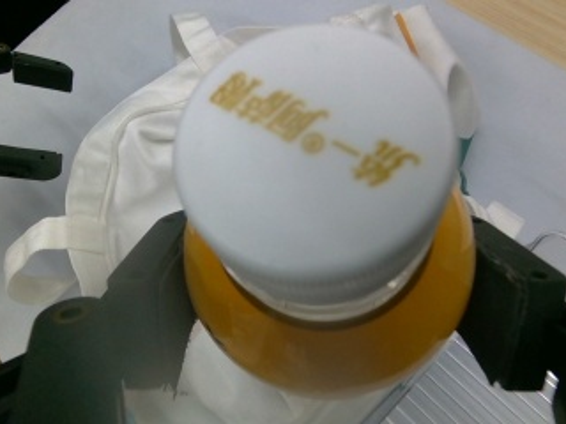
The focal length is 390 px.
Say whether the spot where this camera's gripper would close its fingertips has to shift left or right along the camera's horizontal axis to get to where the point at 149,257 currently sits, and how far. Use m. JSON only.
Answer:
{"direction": "left", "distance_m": 0.036}

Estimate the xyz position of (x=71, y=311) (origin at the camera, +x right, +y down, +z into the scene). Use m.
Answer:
(-0.036, 0.017, 0.066)

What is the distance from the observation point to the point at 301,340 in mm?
68

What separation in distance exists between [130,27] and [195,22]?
0.529 ft

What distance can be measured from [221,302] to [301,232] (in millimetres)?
33

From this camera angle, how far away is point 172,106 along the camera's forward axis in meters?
0.276

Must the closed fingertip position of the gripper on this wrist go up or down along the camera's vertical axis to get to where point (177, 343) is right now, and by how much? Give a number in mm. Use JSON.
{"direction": "down", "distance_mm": 21}

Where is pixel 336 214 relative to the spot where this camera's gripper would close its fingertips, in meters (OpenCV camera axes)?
(-0.002, -0.006, -0.067)

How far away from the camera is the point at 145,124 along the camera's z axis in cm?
26.0

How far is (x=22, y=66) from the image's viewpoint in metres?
0.279

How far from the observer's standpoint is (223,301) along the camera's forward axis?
7.2cm

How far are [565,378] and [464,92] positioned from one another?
0.232 metres

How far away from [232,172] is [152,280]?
1.33 inches

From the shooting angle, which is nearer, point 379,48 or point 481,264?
point 379,48

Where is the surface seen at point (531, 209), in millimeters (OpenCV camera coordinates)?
(184, -2, 283)

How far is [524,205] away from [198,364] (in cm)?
25.6

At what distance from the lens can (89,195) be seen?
271mm

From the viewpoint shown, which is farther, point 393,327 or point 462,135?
point 462,135

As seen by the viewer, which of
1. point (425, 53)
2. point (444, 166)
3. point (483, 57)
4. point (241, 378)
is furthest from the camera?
point (483, 57)

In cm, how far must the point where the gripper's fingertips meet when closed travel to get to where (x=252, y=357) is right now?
4.7

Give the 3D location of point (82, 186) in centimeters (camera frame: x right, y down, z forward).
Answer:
(-14.0, -1.8, 26.7)

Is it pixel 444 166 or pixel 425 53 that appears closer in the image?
pixel 444 166

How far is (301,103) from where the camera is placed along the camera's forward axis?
0.166 feet

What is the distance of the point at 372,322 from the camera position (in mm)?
67

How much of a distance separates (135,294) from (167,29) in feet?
1.285

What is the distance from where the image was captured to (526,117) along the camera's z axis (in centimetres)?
30.2

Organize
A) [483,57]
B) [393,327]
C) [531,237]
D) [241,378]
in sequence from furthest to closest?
1. [483,57]
2. [531,237]
3. [241,378]
4. [393,327]
